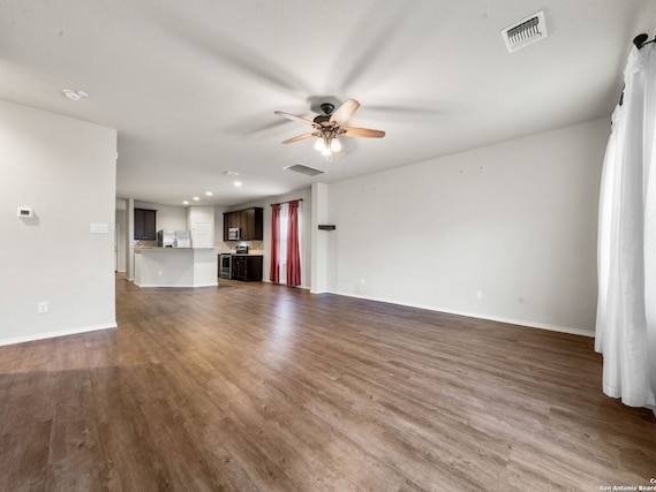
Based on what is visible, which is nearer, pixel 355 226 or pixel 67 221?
pixel 67 221

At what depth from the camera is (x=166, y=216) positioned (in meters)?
10.1

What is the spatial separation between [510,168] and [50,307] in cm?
609

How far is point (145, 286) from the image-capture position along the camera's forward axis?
7121 mm

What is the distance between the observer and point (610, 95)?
2.73m

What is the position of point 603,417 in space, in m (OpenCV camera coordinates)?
(1.77, 1.10, 1.75)

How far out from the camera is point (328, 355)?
8.98ft

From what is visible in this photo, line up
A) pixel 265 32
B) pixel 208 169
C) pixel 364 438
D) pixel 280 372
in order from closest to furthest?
pixel 364 438 < pixel 265 32 < pixel 280 372 < pixel 208 169

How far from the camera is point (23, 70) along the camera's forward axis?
2375mm

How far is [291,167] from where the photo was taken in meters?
5.29

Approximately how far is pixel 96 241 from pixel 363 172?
446 centimetres

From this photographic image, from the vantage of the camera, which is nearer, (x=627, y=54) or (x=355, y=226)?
(x=627, y=54)

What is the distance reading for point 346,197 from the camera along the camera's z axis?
6.26m

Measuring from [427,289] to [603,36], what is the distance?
3672 millimetres

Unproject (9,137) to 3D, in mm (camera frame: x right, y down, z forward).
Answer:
(-3377, -1151, 2943)

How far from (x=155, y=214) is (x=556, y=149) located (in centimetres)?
1093

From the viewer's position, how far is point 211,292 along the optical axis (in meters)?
6.50

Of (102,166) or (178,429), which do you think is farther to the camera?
(102,166)

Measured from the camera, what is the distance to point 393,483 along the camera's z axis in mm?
1253

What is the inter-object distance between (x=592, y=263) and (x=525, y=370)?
196 centimetres

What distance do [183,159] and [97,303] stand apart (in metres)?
2.64

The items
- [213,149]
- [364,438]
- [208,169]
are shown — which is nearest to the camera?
[364,438]

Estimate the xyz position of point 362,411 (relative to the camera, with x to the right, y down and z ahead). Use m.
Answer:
(0.23, 1.09, 1.81)
